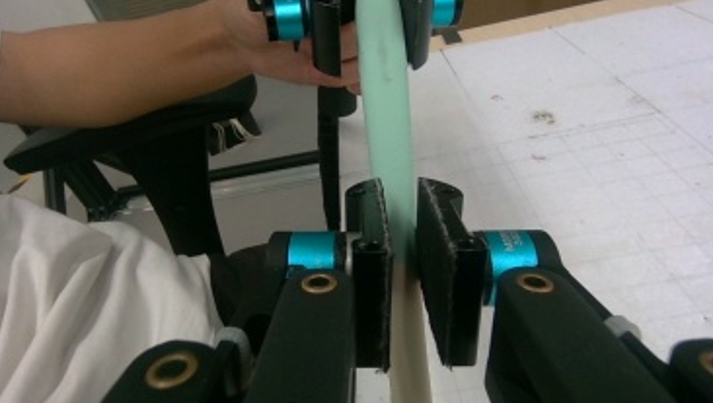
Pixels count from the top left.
- Which is closest to the camera between the spot at x=193, y=16 and the spot at x=129, y=135?
- The spot at x=193, y=16.
- Camera-to-spot at x=223, y=213 range?
- Roughly 55.6 in.
- For this image, is the spot at x=197, y=289 less than 20 in away from the camera?
- Yep.
- How far into the scene is the spot at x=263, y=178, counting from the camera?
- Roughly 60.0 in.
- I'd like the distance from the camera to the spot at x=254, y=187.
- Roughly 58.8 in.
